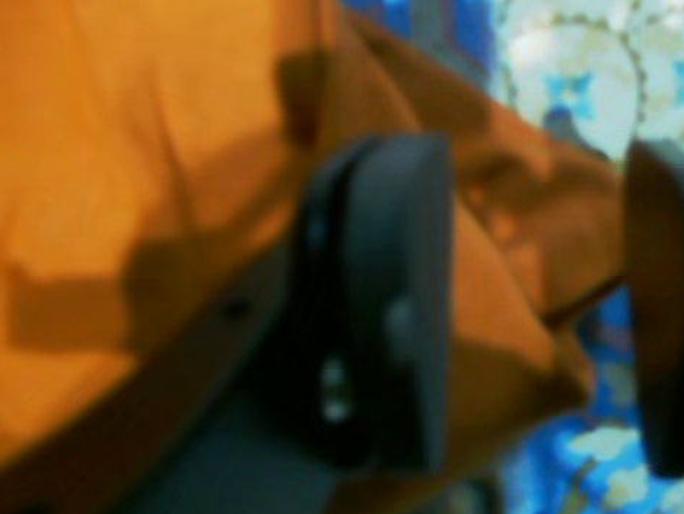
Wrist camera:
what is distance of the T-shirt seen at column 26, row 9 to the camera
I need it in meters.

Close to 0.129 m.

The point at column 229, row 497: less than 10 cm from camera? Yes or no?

Yes.

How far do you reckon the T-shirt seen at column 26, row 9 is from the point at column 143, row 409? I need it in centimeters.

Roughly 7.7 cm in a straight line.

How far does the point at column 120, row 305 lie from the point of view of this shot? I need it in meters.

The point at column 120, row 305 sits about 0.138 m away.

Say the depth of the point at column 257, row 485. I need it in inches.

That's 3.3 in.

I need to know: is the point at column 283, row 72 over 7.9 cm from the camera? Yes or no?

Yes.

